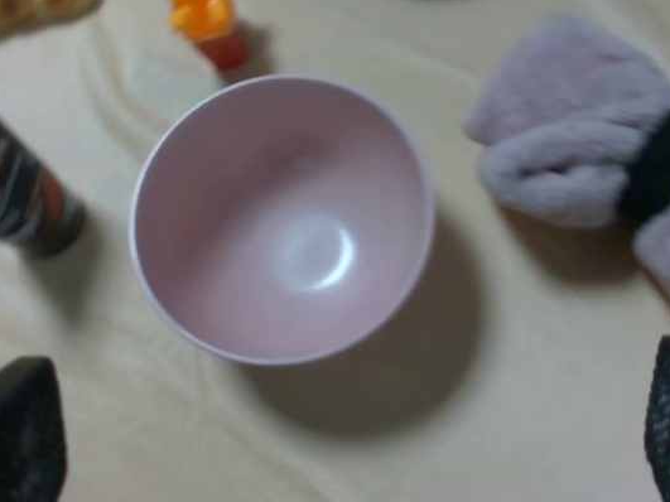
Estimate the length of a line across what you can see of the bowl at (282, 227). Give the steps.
Real span: about 14.6 cm
Opposite edges: (153, 301), (411, 140)
Span in pixels = sqrt((411 - 153)^2 + (301 - 140)^2) = 304 px
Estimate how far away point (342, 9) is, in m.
0.486
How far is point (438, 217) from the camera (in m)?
0.430
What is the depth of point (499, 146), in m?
0.366
